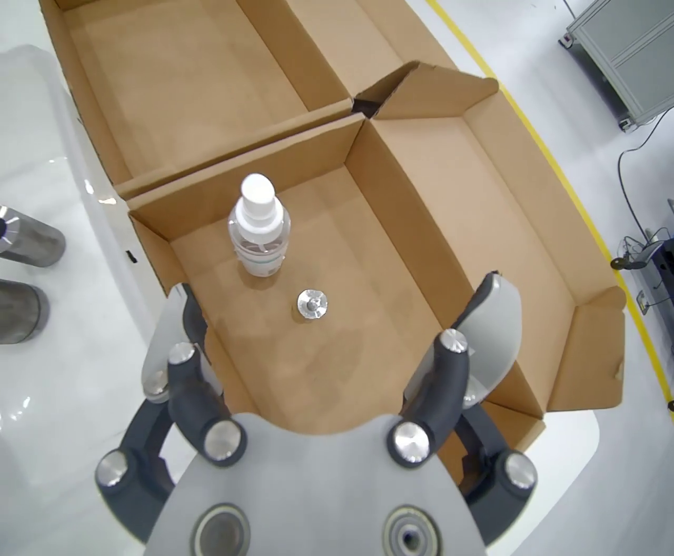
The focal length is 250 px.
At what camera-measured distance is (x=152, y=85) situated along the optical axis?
0.259 metres

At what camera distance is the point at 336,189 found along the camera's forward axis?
277mm

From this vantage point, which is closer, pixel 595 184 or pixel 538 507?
pixel 538 507

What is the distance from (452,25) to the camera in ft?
4.347

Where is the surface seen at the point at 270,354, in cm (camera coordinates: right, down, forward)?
(-5.2, 8.2, 23.1)

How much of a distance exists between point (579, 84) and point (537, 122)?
2.498 feet

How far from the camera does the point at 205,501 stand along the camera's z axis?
0.153 ft

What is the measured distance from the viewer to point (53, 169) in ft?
0.742

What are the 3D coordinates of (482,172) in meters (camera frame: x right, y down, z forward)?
(0.194, -0.115, 0.302)

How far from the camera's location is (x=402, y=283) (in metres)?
0.271

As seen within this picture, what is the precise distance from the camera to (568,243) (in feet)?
1.023

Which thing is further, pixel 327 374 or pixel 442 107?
pixel 442 107

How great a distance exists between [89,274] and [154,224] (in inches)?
3.41

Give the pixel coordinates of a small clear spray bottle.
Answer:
[258, 231]

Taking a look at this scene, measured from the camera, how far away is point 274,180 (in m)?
0.239

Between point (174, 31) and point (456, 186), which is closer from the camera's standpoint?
point (456, 186)

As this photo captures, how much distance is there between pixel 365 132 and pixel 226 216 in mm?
157

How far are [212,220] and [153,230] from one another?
51mm
